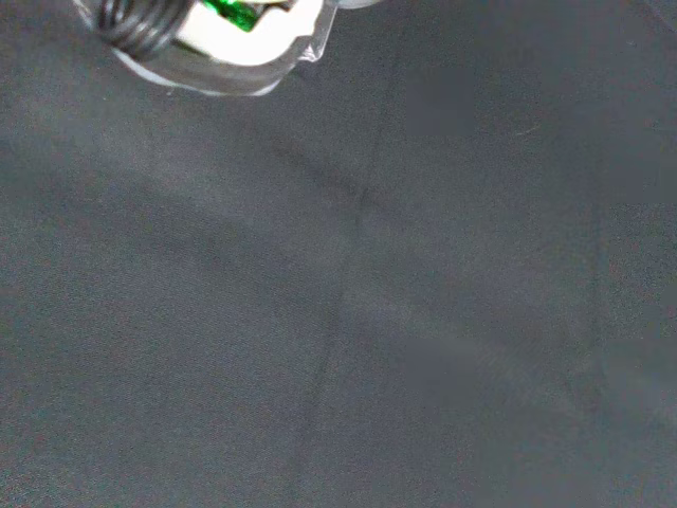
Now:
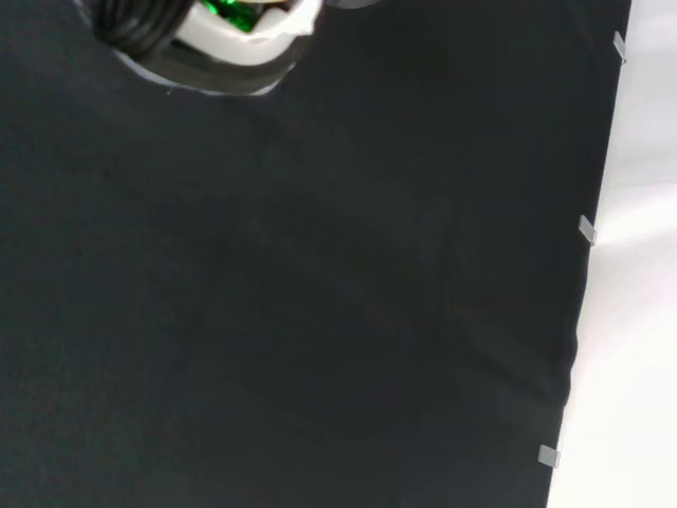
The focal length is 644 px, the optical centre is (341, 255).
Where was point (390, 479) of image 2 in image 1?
out of view
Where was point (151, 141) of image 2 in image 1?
[243, 220]
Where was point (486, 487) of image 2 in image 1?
out of view
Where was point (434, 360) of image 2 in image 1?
[602, 432]
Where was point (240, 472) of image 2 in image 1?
out of view
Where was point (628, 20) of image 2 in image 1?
out of view
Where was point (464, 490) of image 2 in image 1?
out of view
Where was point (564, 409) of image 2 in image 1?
out of view
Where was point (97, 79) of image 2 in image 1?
[184, 168]
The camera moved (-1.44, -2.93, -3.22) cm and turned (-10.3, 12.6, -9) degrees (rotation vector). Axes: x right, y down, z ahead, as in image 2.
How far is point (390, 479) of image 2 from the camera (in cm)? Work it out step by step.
In image 1: out of view, so can't triangulate
Estimated depth ≈ 48.7 cm
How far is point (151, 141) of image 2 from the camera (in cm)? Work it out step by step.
In image 1: (243, 220)
Lens distortion: small
Without the rotation = (243, 220) rotated by (10.3, -12.6, 9) degrees = (103, 67)
Disparity in y = 67 - 141 = -74 px
Pixels from centre = 67 - 255 = -188 px
Depth = (focal length * move down - pixels from centre * move ahead) / disparity = (644 * (-2.93) - (-188) * (-3.22)) / (-74) = (-1886.92 - 605.36) / (-74) = -2492.28 / (-74) = 33.7 cm
